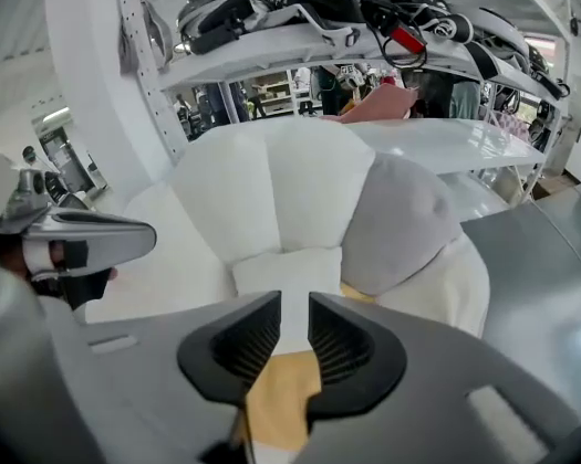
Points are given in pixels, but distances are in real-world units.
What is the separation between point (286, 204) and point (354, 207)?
143 millimetres

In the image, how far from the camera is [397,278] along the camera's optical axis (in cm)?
32.2

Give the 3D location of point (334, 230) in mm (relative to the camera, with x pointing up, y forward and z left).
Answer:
(3, 348, -94)

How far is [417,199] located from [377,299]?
0.242 meters

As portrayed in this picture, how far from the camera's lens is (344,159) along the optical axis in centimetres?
31.0

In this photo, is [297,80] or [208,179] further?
[297,80]

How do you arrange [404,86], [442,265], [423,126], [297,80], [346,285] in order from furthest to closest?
[297,80], [404,86], [423,126], [346,285], [442,265]

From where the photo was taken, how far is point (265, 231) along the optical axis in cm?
36.6

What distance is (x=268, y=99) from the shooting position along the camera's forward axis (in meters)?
3.206

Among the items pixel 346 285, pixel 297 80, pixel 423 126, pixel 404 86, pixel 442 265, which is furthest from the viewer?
pixel 297 80

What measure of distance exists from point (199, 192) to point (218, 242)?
0.116 meters

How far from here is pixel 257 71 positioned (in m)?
0.610

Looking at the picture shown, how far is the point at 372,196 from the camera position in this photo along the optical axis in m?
0.313

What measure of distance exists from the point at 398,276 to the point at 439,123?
1048mm

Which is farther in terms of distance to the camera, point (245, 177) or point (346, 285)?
point (346, 285)

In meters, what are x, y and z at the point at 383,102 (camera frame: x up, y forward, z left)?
(0.774, 0.748, -0.565)

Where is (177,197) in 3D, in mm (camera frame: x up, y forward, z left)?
(71, 324, 249)

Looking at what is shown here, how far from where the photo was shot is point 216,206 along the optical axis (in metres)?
0.333

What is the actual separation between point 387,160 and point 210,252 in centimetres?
43.9

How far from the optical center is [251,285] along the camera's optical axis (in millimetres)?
336

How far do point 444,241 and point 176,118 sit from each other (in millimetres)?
742

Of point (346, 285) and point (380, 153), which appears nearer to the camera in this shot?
point (380, 153)

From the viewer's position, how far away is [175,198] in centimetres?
32.4
